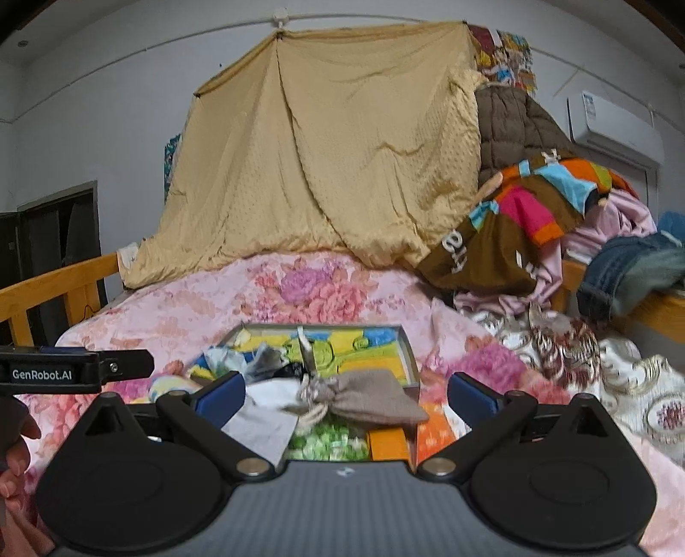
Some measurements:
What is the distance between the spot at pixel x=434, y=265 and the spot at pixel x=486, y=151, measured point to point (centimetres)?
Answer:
39.8 centimetres
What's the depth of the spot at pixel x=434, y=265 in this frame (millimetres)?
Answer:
776 millimetres
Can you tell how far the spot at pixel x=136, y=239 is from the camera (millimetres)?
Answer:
1331 millimetres
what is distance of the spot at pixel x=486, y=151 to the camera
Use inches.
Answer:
31.4 inches
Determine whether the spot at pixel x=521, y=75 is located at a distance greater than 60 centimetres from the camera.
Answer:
yes
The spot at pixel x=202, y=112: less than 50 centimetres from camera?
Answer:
no
